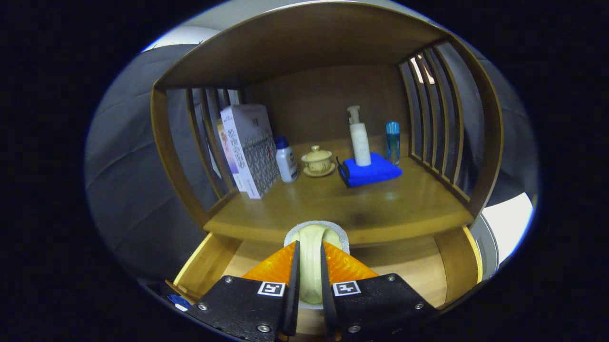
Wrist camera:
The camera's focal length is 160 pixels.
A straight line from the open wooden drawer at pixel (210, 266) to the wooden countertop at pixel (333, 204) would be 12.0 in long.
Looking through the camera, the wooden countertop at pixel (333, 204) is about 11.2 in away.
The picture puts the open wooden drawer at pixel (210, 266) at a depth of 8.8 in.
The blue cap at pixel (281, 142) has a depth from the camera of 14.3 in.
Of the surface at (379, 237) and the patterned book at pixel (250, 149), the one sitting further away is the patterned book at pixel (250, 149).
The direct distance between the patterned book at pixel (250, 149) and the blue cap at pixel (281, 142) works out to 3.1 in.
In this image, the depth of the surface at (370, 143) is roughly 17.3 in.
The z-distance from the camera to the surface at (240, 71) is 10.7 in.
